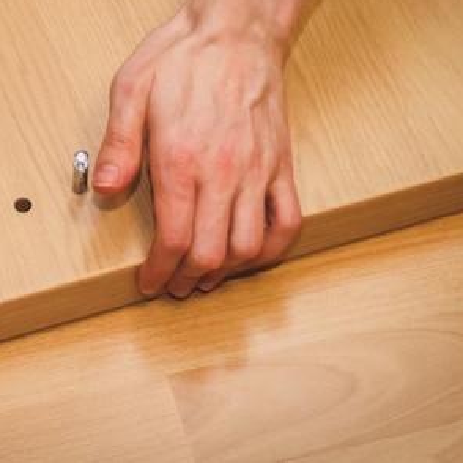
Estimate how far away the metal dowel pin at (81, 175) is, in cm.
92.0
